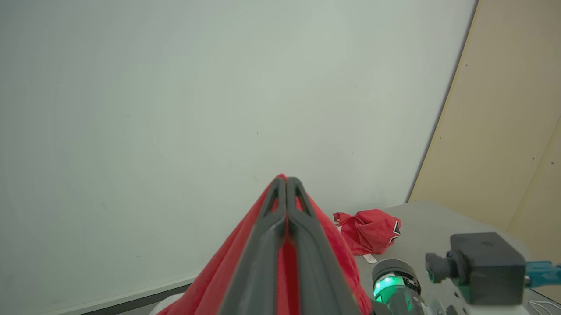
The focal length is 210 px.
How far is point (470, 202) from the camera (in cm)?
122.6
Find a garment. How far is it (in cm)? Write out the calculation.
Location: (367, 230)
Endpoints: (366, 210), (370, 254)
Size in pixels = √((370 − 366)² + (254 − 210)²) = 44 px
Physical size ≈ 11.9 cm
Distance = focal length × physical size / size in pixels = 210 × 11.9 / 44 = 56.8 cm
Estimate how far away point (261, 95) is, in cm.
68.8
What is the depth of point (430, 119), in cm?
139.2
